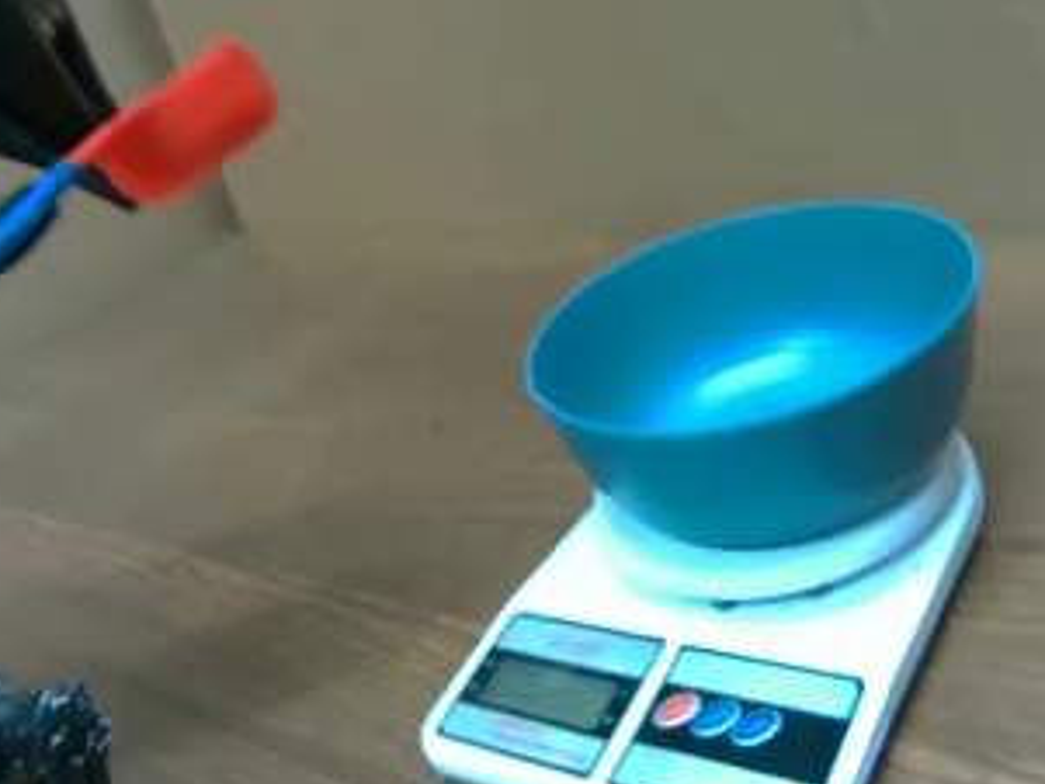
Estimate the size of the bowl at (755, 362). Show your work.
True span ~ 15.6 cm
Endpoints: (529, 374), (970, 374)
Span in pixels = 970 - 529 = 441 px
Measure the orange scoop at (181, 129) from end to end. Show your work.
True span ~ 5.7 cm
Endpoints: (113, 179), (262, 72)
Span in pixels = sqrt((262 - 113)**2 + (179 - 72)**2) = 183 px
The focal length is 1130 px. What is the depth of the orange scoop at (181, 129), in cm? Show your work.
Depth = focal length * true span / span in pixels = 1130 * 5.7 / 183 = 35.2 cm
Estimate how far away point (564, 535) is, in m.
0.50
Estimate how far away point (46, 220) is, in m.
0.29
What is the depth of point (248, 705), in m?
0.45
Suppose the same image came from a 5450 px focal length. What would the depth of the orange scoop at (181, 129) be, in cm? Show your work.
Depth = focal length * true span / span in pixels = 5450 * 5.7 / 183 = 169.8 cm
